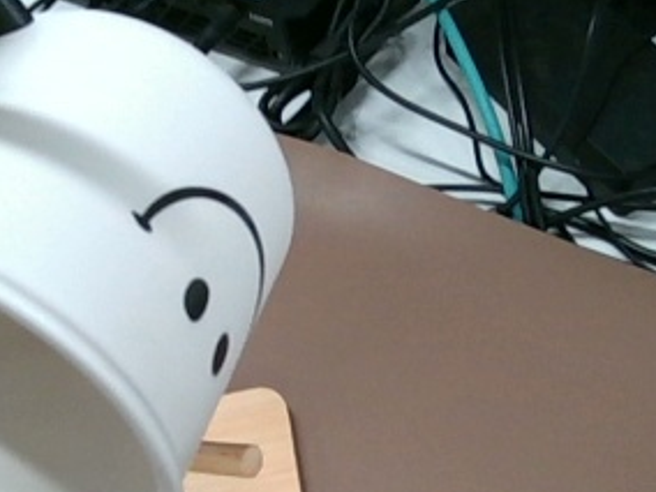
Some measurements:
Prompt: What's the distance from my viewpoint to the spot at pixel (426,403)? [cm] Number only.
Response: 44.0

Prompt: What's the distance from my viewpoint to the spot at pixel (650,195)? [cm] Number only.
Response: 48.6

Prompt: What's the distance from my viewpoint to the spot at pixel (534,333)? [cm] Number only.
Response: 45.8

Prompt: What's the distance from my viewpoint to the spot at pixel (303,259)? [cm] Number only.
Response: 50.1

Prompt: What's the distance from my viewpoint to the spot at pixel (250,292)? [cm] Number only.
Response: 18.7

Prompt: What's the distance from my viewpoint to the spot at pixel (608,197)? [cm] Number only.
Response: 48.8

